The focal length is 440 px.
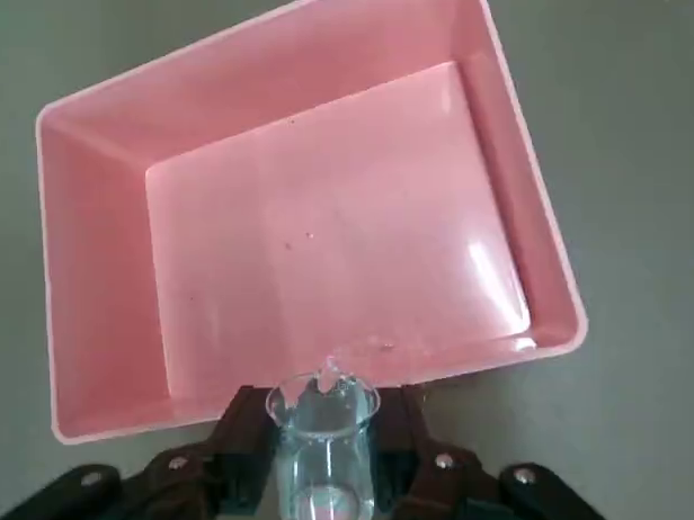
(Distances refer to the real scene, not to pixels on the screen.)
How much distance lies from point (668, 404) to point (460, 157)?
0.22 metres

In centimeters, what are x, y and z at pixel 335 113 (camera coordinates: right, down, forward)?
(-1.0, -12.4, 37.1)

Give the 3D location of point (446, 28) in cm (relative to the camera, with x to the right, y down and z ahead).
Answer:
(7.2, -16.7, 31.3)

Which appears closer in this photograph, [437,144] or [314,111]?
[437,144]

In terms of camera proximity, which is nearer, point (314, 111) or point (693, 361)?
point (693, 361)

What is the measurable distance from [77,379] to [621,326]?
0.37 metres

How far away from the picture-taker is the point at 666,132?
29.9 cm

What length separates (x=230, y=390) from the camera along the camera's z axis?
35.6cm

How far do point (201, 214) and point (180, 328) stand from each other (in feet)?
0.33

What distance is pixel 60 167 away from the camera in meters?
0.33

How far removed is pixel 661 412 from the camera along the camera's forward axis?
10.72 inches

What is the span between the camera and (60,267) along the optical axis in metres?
0.31

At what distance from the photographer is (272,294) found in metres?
0.36

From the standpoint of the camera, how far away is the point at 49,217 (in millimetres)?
309

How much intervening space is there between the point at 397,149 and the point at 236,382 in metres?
0.23

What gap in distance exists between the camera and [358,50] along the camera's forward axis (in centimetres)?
32.0

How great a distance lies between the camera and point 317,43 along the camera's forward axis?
1.008ft

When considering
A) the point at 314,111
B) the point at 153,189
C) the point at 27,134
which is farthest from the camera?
the point at 27,134

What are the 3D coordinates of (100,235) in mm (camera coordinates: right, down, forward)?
(-196, -19, 348)

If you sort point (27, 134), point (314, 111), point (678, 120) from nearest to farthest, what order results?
point (678, 120)
point (314, 111)
point (27, 134)

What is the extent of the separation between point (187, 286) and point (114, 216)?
8.3cm

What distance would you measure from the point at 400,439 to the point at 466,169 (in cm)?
26.1

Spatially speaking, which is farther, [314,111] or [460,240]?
[314,111]
